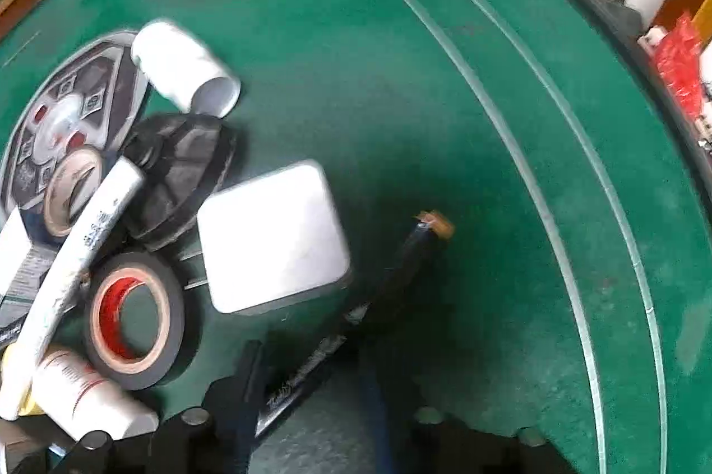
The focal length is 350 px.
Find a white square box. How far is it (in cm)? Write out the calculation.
Location: (273, 241)
Edges: (204, 262), (339, 218)
Span in the image = √((339 - 204)² + (262 - 218)²) = 142 px
Real span ≈ 5.7 cm
Depth = focal length × real span / span in the image = 350 × 5.7 / 142 = 14.0 cm
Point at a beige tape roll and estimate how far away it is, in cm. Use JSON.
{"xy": [71, 195], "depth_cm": 17.8}
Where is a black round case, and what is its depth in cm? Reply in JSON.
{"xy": [183, 179], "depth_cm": 15.1}
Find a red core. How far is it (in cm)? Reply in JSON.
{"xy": [135, 319], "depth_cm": 15.7}
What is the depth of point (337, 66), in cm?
16.8
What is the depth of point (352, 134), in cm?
15.7
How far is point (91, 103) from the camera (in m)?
0.204
